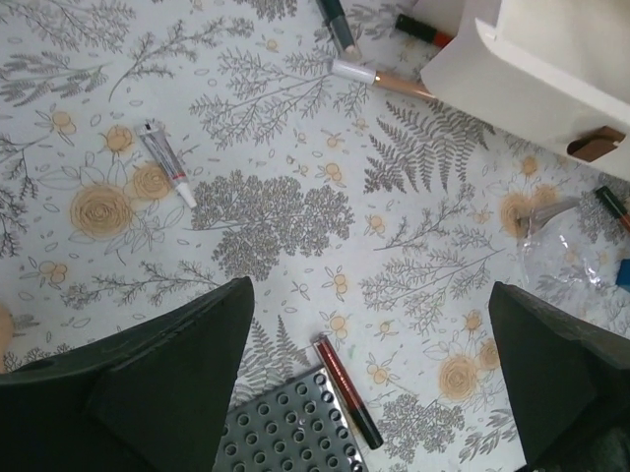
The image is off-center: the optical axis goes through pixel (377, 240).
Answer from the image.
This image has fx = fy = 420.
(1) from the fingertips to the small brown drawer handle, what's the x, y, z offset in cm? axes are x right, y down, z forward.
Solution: (16.7, -9.0, 16.6)
